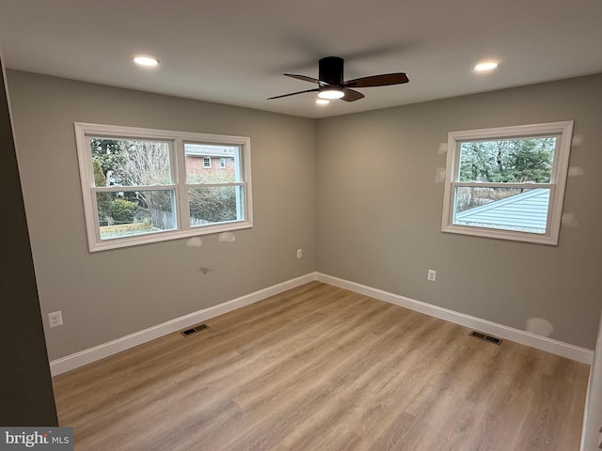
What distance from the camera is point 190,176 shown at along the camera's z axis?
3355 mm

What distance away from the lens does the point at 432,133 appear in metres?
3.42

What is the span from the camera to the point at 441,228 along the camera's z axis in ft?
11.4

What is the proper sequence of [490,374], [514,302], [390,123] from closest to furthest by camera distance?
[490,374]
[514,302]
[390,123]

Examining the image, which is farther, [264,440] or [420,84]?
[420,84]

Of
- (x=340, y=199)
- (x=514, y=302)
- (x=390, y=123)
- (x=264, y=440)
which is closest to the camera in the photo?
(x=264, y=440)

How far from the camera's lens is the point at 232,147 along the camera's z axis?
3.72m

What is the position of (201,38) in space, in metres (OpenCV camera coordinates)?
(-0.56, -1.06, 1.78)

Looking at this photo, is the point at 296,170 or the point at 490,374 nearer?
the point at 490,374

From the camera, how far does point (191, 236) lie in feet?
11.1

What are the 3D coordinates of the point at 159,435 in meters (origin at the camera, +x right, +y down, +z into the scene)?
(-0.90, 1.34, 2.01)

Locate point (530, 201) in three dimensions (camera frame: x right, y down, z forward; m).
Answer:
(2.15, -0.22, 2.93)

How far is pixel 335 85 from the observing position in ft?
6.83

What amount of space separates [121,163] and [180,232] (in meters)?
0.84

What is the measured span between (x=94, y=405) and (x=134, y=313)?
90 centimetres

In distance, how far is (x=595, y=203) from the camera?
257 cm

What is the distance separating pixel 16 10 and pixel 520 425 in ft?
12.0

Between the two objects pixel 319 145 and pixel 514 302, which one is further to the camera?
pixel 319 145

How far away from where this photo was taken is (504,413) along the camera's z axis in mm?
2174

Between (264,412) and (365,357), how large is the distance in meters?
1.07

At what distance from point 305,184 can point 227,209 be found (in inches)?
49.5

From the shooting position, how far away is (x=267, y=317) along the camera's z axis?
3.66 m

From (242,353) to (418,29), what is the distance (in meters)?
2.81
